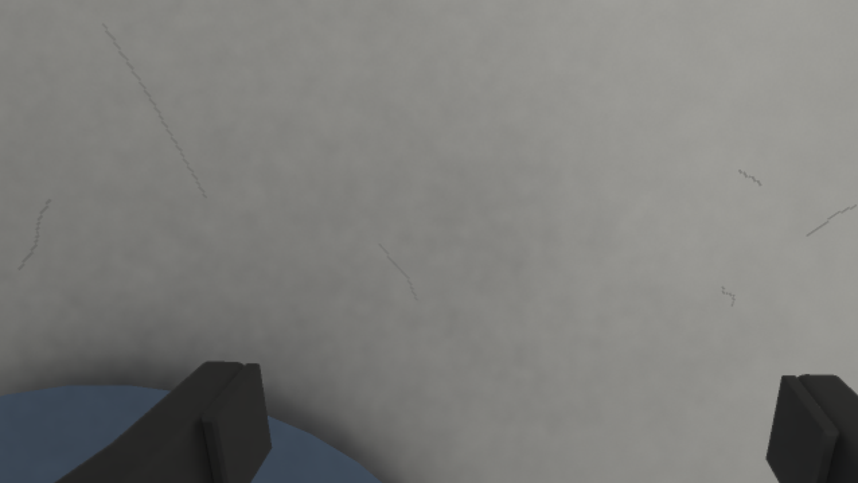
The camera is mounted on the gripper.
fingertips → pixel 611,350 ... 5.5 in
